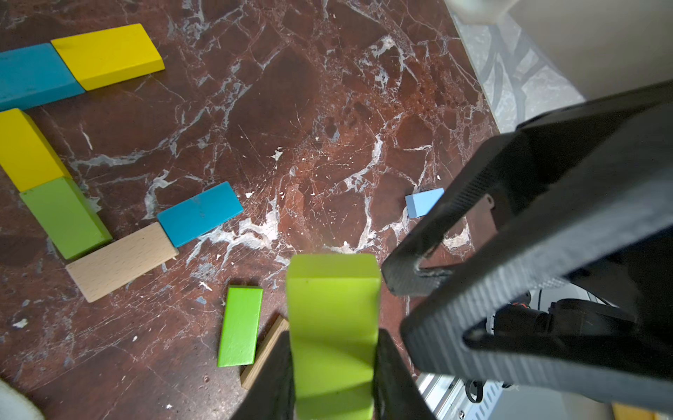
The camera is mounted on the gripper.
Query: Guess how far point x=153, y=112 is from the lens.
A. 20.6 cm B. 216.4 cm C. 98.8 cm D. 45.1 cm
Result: A
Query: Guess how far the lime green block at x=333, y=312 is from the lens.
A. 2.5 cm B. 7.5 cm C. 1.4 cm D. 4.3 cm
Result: B
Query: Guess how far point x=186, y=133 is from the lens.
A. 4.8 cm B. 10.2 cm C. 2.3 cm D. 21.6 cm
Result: D
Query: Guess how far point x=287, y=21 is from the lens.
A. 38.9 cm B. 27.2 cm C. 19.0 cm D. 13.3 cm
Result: B
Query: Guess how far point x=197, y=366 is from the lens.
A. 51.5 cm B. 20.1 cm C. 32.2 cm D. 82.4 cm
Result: B
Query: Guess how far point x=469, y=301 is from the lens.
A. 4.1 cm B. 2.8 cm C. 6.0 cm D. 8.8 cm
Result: C
